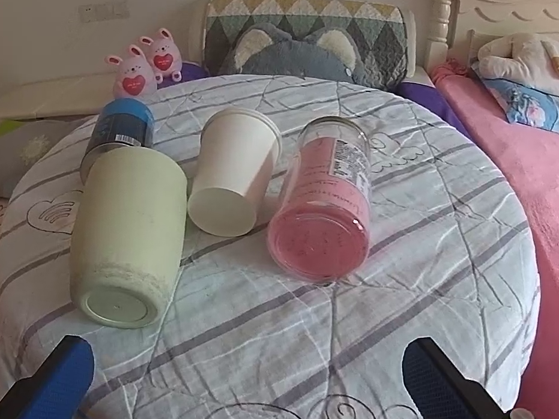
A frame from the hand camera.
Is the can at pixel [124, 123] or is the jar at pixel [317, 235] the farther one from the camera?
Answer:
The can, by depth.
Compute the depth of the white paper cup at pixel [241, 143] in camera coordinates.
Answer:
I'd estimate 28.8 centimetres.
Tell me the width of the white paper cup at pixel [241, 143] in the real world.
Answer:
I'd put it at 5.7 centimetres.
